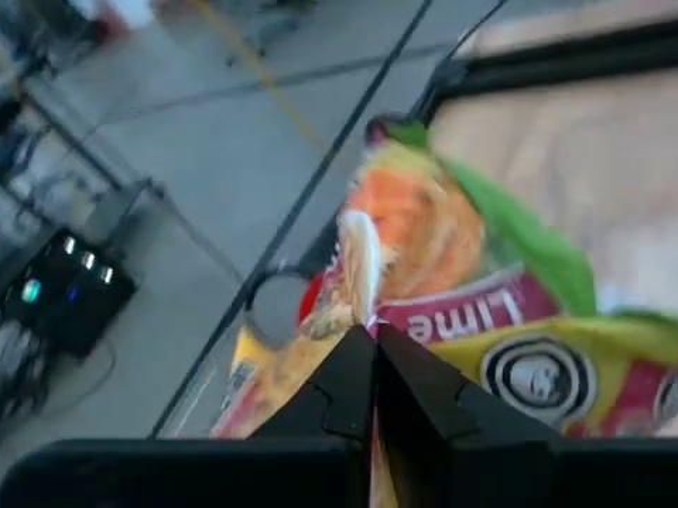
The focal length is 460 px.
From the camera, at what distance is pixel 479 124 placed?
0.56 m

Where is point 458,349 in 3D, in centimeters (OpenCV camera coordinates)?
(3.0, 2.4, 11.7)

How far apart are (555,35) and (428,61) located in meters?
1.99

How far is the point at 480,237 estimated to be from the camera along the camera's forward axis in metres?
0.14

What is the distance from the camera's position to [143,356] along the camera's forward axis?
1.90 meters

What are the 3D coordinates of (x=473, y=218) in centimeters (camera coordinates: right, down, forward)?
(4.1, -1.1, 13.9)

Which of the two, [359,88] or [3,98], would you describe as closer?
[3,98]

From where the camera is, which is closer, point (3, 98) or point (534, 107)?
point (534, 107)

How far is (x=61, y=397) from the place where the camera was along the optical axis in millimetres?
1954

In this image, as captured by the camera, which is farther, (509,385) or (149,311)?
(149,311)

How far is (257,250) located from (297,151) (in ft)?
2.18

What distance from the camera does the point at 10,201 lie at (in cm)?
230.4

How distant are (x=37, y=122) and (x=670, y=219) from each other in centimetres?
269.0

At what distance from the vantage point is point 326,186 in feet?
6.95

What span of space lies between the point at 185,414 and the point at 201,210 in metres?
1.18

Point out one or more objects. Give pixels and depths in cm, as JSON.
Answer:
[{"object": "snack bag", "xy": [490, 311], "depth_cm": 12.6}]

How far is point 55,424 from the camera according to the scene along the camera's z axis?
1861 millimetres

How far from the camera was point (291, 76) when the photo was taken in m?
3.08
